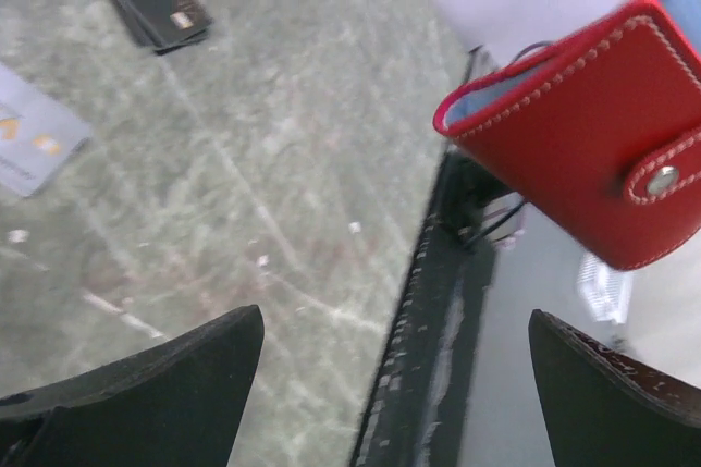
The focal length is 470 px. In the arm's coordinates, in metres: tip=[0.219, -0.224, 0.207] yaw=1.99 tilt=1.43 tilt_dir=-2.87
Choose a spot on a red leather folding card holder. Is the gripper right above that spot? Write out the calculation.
Red leather folding card holder: pixel (614, 133)
Going straight down, the gripper lands at: (151, 399)
Error right in the picture ~ 0.005 m
Error up in the picture ~ 0.034 m
Picture right, in the arm's axes = (cos(yaw), sin(yaw)) = (cos(1.99), sin(1.99)) = (-0.407, 0.913)
Picture up, in the arm's axes = (-sin(yaw), cos(yaw)) = (-0.913, -0.407)
Move = error right * picture right + error up * picture up = 0.005 * (-0.407, 0.913) + 0.034 * (-0.913, -0.407) = (-0.033, -0.009) m
Target = tip + move = (0.219, -0.224) + (-0.033, -0.009) = (0.186, -0.233) m
Length of the move = sqrt((-0.033)**2 + (-0.009)**2) = 0.034 m
Lined up (within 0.02 m)? 0.034 >= 0.02, so no
